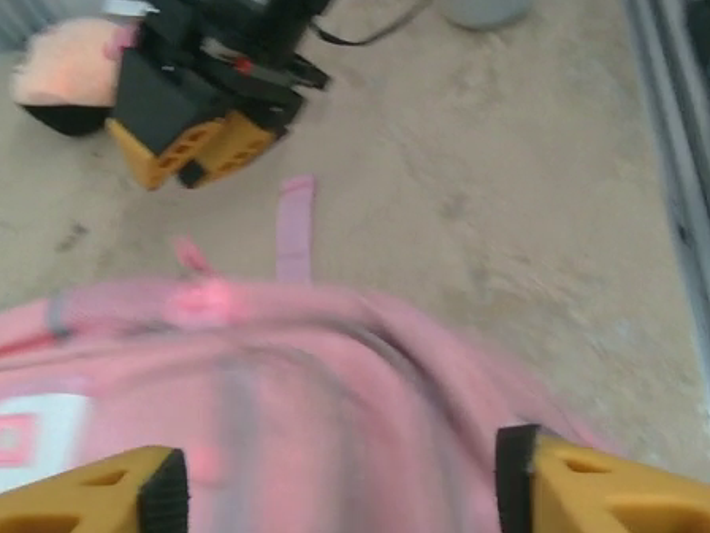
farther one between the point at (x=576, y=42) and the point at (x=303, y=16)	the point at (x=576, y=42)
distance between the point at (x=19, y=184) and the point at (x=628, y=202)	0.516 m
camera range to the point at (x=628, y=202)	0.370 m
the point at (x=53, y=310) distance from lens	0.381 m
distance the point at (x=56, y=124) to the point at (x=53, y=310)	0.246 m
